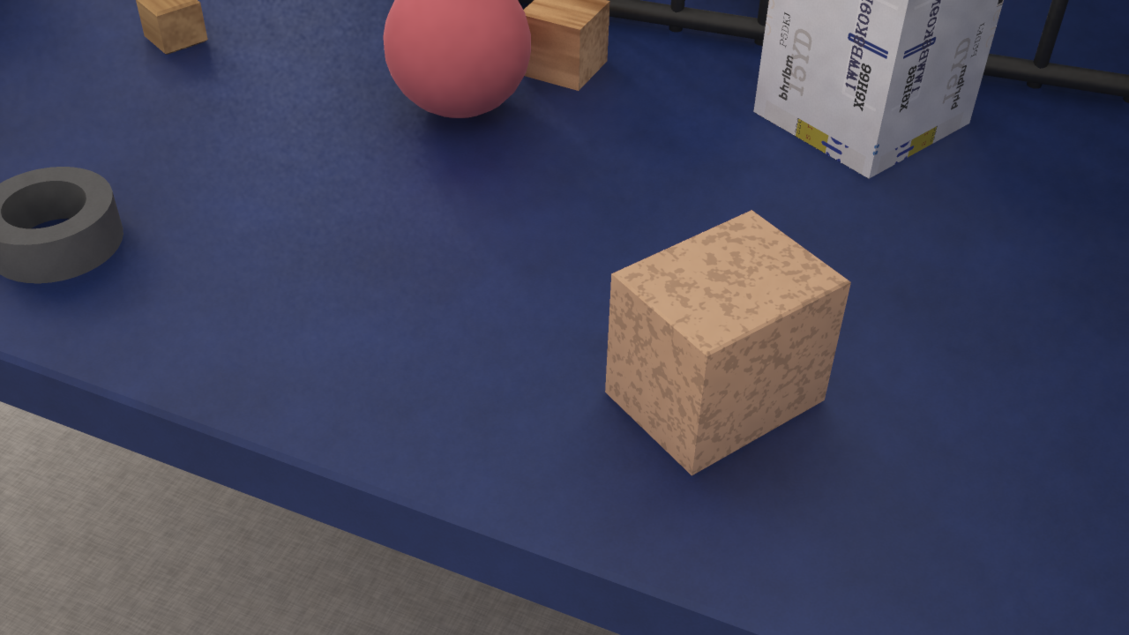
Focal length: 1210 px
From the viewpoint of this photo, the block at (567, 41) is 57 centimetres away.
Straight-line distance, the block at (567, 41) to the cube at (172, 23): 20 centimetres.
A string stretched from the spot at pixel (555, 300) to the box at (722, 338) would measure 11 centimetres.
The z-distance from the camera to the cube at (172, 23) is 59 centimetres.
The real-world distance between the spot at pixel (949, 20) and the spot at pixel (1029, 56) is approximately 14 centimetres.
